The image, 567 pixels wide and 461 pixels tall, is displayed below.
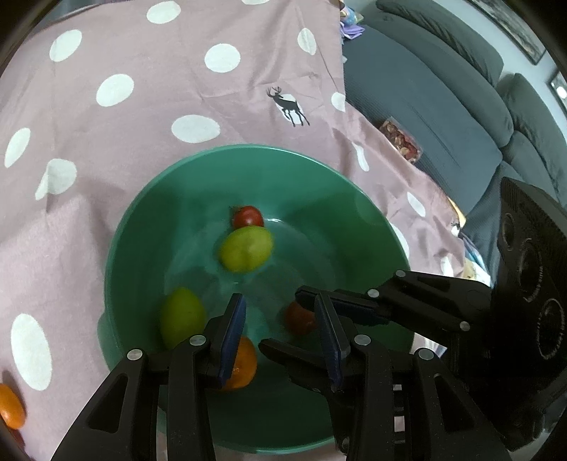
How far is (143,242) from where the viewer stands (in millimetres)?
119

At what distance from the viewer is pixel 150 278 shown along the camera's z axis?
0.133m

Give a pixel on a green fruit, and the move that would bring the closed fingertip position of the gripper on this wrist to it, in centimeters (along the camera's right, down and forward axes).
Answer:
(246, 248), offset (-2.7, -3.0, 3.8)

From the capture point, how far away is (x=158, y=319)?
0.126 m

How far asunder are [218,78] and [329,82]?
26.6 cm

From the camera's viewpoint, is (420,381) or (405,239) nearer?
(420,381)

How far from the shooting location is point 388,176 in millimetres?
438

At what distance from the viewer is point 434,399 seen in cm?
4.2

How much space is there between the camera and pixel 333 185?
0.597ft

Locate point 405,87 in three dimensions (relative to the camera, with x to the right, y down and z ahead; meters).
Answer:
(0.350, -0.440, 0.428)

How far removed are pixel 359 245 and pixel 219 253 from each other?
4.95 inches

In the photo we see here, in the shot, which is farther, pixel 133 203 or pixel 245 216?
pixel 245 216

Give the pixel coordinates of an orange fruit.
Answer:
(11, 406)

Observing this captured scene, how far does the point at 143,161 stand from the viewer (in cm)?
20.1

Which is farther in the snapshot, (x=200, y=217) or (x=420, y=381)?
(x=200, y=217)

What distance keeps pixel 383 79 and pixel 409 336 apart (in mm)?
627

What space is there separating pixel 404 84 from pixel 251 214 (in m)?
0.617

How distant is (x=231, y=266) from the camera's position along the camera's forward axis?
0.172 m

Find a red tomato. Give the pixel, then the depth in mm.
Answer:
(248, 216), 191 mm

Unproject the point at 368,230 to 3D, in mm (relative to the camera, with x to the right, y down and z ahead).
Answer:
(77, -11, 184)
